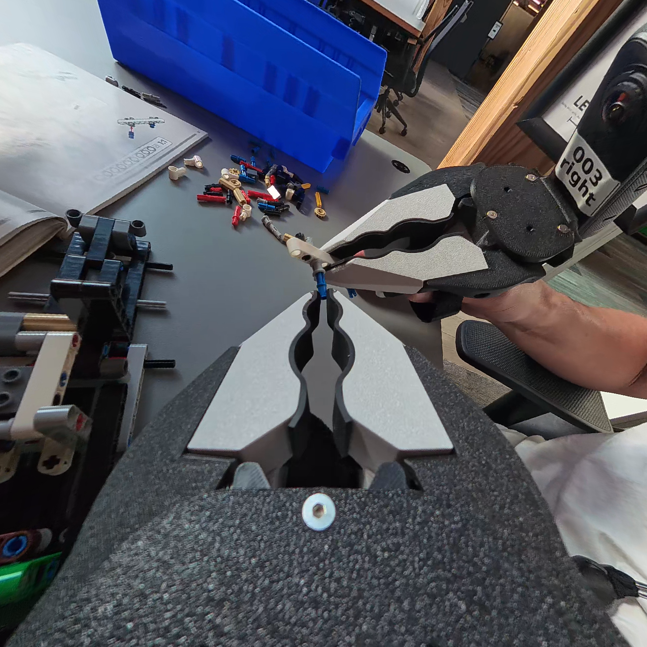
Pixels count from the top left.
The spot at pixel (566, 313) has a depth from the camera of 273 mm.
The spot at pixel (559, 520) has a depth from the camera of 231 mm.
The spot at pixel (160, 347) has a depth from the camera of 160 mm.
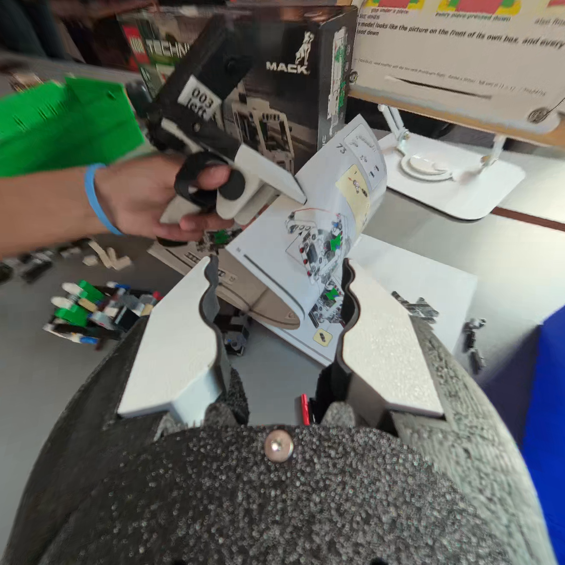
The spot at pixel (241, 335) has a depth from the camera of 229 mm.
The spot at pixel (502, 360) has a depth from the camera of 213 mm.
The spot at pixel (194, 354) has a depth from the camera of 74 mm.
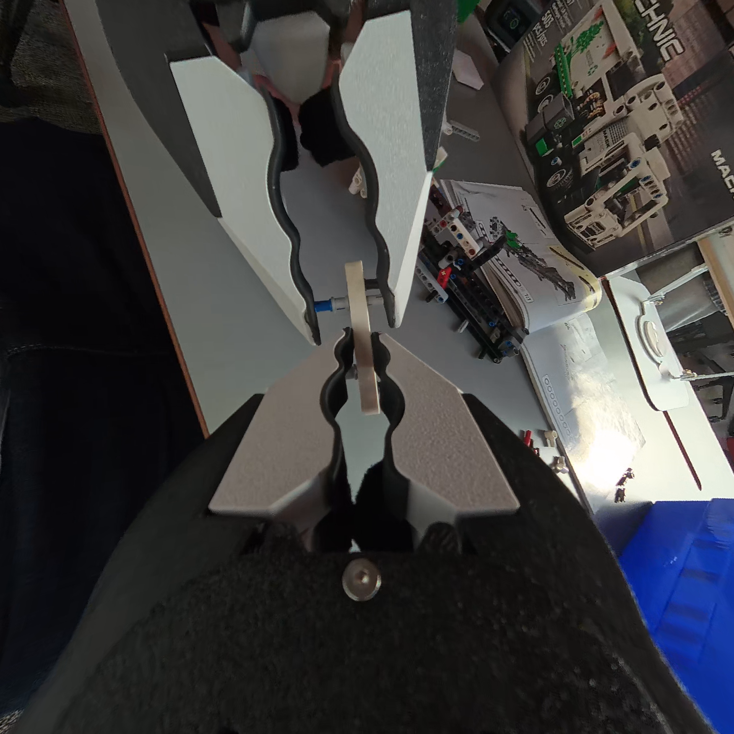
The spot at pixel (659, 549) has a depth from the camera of 296 mm.
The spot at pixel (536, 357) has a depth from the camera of 326 mm.
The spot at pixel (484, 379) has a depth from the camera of 283 mm.
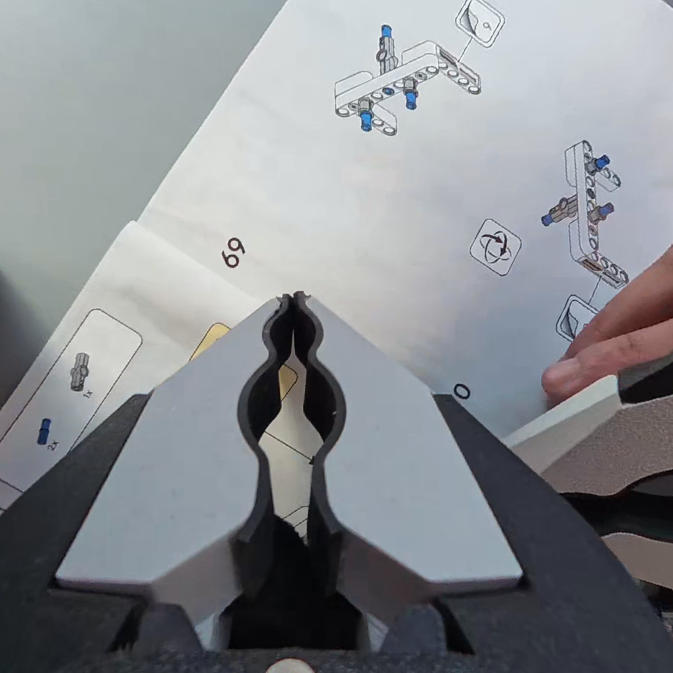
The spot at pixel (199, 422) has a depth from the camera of 87 mm.
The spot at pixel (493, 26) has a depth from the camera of 189 mm.
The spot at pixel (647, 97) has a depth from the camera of 206 mm.
